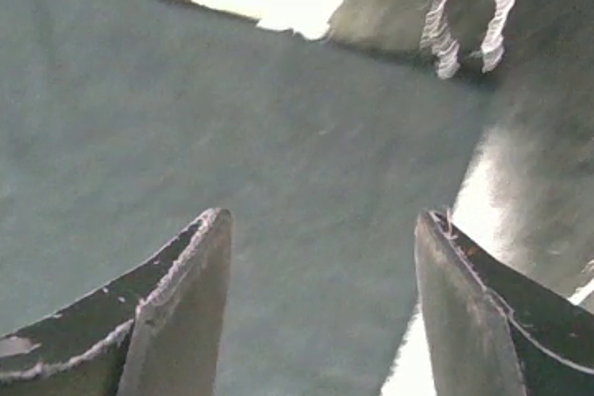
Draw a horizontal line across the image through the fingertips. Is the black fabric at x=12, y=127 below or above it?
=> In the image, the black fabric at x=12, y=127 is above the fingertips.
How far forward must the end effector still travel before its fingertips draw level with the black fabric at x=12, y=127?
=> 6.7cm more.
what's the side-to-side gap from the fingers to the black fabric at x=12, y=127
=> For the black fabric at x=12, y=127: 10.9cm left.
